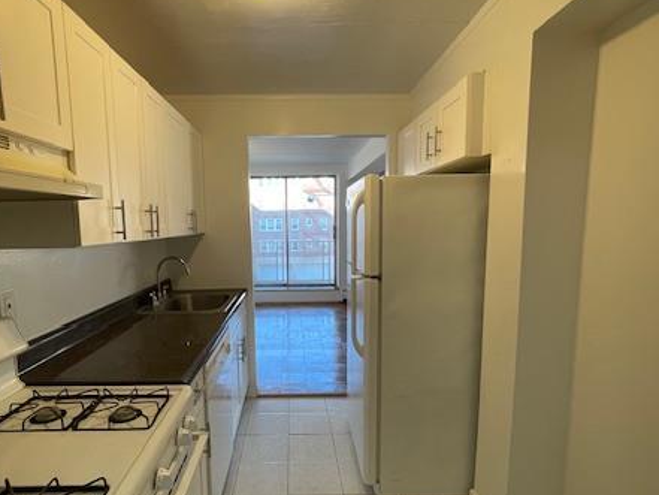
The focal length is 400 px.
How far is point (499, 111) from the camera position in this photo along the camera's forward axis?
72.3 inches

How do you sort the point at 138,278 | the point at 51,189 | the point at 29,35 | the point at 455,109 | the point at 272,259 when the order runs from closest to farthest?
the point at 51,189
the point at 29,35
the point at 455,109
the point at 138,278
the point at 272,259

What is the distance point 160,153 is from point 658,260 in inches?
87.8

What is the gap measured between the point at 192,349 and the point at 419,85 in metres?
2.41

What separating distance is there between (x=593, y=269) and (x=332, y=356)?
3.07 meters

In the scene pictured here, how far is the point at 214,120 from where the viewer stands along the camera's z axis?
3092mm

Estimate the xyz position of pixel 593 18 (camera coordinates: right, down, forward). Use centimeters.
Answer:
(92, -80, 153)

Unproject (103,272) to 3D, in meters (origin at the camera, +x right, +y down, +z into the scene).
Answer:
(-1.24, 0.14, 2.08)

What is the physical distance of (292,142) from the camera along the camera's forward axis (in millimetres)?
5066

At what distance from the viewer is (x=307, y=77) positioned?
2.76 meters

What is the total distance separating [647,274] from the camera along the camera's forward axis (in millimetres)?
1401

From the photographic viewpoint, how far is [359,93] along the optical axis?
3.16 metres

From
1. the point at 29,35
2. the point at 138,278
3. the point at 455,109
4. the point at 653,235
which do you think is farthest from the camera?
the point at 138,278

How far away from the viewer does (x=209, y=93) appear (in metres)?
3.02

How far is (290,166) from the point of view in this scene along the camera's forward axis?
6.90 m

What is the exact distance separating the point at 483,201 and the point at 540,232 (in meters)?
0.41

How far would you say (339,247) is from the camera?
23.3 ft

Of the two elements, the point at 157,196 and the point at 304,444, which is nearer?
the point at 157,196

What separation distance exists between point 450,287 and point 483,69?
41.7 inches

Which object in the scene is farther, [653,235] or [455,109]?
[455,109]

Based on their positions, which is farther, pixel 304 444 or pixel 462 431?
pixel 304 444

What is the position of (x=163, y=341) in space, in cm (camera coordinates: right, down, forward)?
(-78, 44, 178)

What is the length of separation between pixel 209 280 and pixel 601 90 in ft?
8.79
